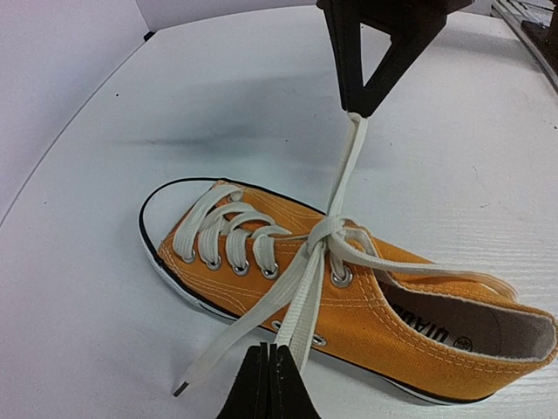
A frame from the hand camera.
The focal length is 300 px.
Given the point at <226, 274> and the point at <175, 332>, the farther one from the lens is the point at <175, 332>.
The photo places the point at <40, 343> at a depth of 0.192 m.
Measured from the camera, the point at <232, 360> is 0.163 m away.
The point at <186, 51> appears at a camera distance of 0.437 m.
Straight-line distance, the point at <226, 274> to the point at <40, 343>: 0.212 m.
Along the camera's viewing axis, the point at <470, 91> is 0.248 m out.
